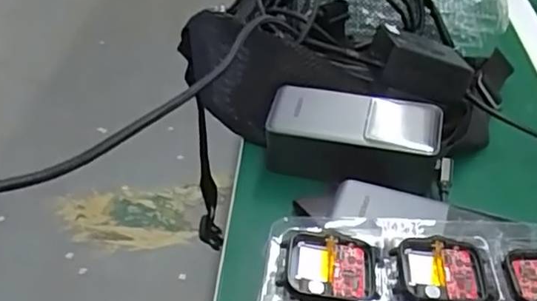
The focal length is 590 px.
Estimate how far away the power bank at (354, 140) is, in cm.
45.9
